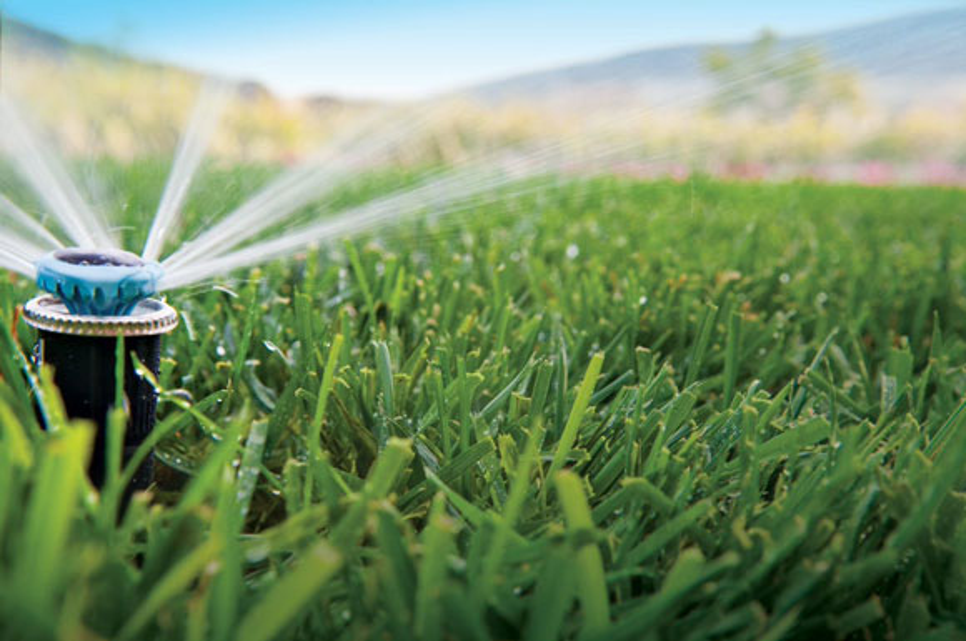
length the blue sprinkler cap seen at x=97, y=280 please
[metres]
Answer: ~0.02 m.
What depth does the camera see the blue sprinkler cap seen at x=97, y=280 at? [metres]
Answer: ~0.19 m.
